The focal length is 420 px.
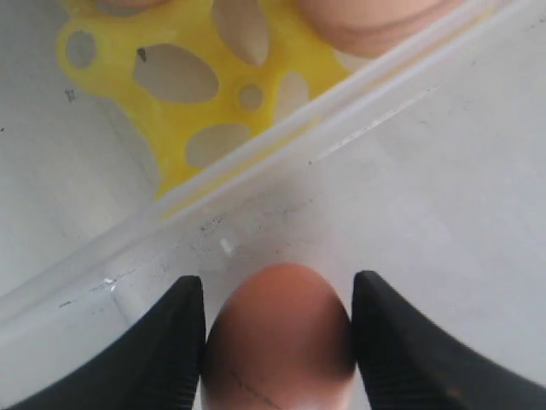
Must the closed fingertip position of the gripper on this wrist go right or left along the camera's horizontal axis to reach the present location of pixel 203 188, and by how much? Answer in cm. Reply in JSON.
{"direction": "left", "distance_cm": 2.5}

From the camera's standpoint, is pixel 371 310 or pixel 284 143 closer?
pixel 371 310

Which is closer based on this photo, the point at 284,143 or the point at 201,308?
the point at 201,308

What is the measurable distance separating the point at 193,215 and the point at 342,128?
2.36 inches

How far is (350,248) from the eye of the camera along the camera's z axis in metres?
0.141

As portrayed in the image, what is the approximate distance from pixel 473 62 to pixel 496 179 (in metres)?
0.037

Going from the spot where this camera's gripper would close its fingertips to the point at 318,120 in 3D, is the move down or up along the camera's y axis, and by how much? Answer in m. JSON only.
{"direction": "up", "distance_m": 0.056}

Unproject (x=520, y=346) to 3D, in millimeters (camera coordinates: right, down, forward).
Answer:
(79, 51, 135)

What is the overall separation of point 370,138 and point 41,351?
0.480ft

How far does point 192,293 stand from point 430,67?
9.9 cm

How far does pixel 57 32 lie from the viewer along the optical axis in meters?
0.152

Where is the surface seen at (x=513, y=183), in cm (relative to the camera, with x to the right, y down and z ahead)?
(7.5, -0.1, 13.2)

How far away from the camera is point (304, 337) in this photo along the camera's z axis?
3.91 inches

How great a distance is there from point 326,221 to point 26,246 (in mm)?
113

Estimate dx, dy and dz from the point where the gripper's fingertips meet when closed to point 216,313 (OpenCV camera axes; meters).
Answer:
(-0.021, 0.011, 0.030)

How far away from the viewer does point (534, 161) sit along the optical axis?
13.1 cm

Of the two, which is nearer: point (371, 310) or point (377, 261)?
point (371, 310)

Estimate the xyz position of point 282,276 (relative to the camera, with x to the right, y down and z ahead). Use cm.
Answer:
(0.3, 2.4, 11.2)

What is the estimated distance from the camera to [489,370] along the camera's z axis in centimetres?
7.0

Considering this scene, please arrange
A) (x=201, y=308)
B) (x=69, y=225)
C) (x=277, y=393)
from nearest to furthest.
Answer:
(x=277, y=393) → (x=201, y=308) → (x=69, y=225)

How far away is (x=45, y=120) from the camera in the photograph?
0.509 feet

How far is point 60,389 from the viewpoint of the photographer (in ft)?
0.220

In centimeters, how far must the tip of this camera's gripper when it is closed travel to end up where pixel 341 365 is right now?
2.5

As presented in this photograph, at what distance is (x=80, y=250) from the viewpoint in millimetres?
157

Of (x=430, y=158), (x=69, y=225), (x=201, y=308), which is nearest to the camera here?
(x=201, y=308)

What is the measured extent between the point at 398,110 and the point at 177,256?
0.091 metres

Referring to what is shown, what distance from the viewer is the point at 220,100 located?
137 millimetres
